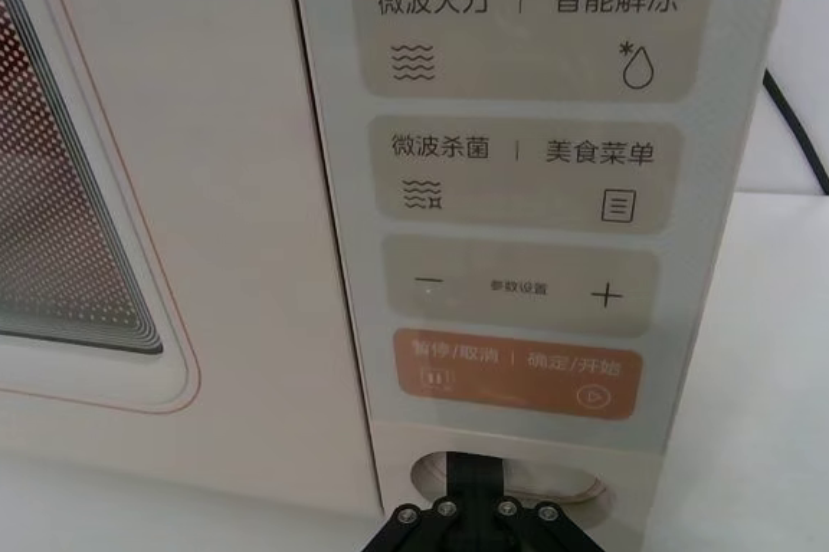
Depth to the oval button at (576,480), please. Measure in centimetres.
15.8 centimetres

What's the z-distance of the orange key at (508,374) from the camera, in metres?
0.139 metres

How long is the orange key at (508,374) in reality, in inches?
2.3 inches

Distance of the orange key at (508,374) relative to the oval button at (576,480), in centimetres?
4.4 centimetres

